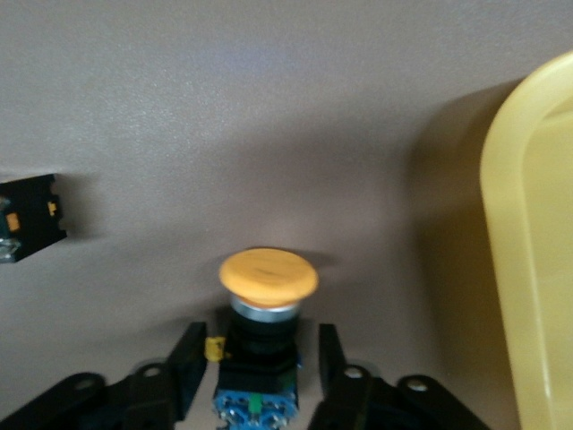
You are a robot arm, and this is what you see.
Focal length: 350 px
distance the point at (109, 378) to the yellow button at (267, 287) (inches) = 4.2
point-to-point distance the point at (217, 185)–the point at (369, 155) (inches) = 2.6
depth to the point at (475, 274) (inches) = 6.2
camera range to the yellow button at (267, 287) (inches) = 4.9
